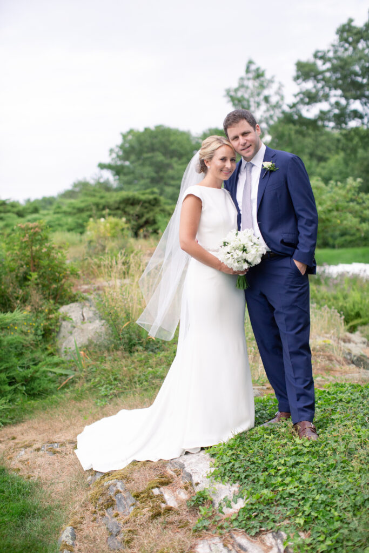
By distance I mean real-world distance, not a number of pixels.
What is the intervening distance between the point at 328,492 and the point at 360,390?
178 centimetres

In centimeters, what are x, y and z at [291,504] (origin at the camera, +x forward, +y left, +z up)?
(261, -64, -137)

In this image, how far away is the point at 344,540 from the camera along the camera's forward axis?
228 cm

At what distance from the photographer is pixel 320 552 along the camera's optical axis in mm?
2268

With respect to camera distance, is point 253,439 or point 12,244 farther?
point 12,244

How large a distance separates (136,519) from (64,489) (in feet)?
3.57

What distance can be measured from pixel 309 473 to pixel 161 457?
51.3 inches

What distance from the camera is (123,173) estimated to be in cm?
3778

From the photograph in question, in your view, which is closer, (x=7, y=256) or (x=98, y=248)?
(x=7, y=256)

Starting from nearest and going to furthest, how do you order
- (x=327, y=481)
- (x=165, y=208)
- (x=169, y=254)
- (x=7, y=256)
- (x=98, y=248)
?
(x=327, y=481), (x=169, y=254), (x=7, y=256), (x=98, y=248), (x=165, y=208)

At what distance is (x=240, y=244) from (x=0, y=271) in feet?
17.2

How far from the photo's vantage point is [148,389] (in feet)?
18.3

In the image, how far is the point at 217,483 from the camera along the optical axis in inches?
120

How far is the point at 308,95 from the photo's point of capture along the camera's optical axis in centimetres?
2116

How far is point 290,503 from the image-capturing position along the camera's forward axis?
2.62 m

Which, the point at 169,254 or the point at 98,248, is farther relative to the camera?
the point at 98,248

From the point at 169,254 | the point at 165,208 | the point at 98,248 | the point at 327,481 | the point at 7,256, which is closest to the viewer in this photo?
the point at 327,481

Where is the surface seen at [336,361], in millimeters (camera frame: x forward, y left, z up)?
(6438, -2253, -1259)

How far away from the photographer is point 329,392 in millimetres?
4344

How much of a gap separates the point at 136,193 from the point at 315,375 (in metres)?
13.0

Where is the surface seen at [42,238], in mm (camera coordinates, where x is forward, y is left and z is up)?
(7672, 2495, 662)

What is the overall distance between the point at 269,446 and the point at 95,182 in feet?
121

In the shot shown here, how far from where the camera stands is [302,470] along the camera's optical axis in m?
2.85
